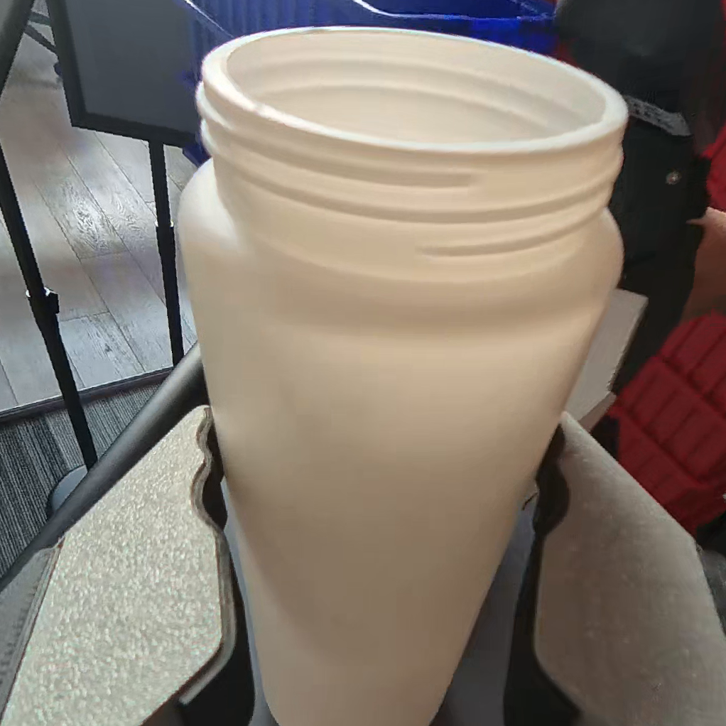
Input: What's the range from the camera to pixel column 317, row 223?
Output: 6.6 cm
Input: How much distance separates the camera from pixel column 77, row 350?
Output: 174.3 cm
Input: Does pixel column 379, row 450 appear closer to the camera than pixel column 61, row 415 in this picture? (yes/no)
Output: yes
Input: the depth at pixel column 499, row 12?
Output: 73.2 cm
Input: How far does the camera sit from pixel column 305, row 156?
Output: 6.4 cm
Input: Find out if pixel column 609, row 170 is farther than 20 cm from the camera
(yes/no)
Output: no
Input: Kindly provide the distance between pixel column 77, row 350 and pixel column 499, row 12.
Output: 146.7 cm
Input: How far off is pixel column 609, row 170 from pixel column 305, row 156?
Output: 3.8 cm
